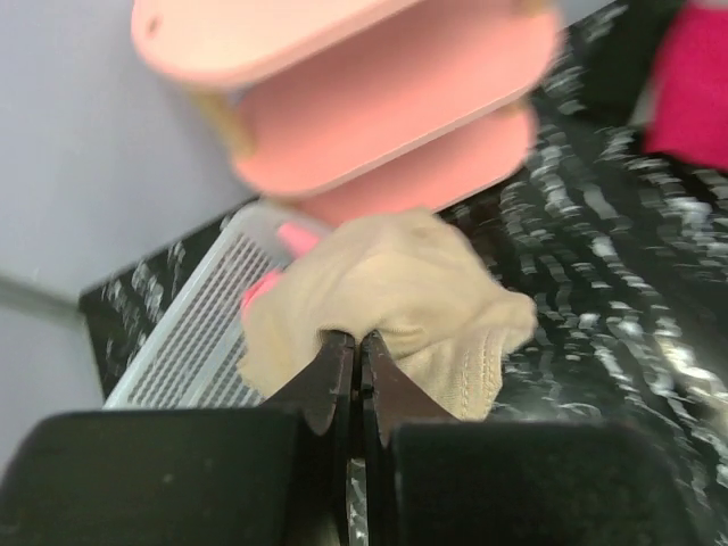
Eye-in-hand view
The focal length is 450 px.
### Compare the depth of pixel column 274, row 165 and pixel column 21, row 345. Which is farther?
pixel column 21, row 345

### How far off is pixel column 626, row 220 from whoever took this picture? [m]
0.590

### How far does the camera sit from pixel column 573, row 140? [m]
0.644

### Quick check: how far is pixel column 573, row 140 from pixel column 274, row 165? [m]
0.442

### I need to know if pixel column 140, row 314 is closer than 1 m to the camera.
Yes.

### What depth would a depth sensor at the camera report for pixel column 126, row 166? [m]
0.550

### What distance is pixel column 638, row 286 from the camera at? [m]
0.559

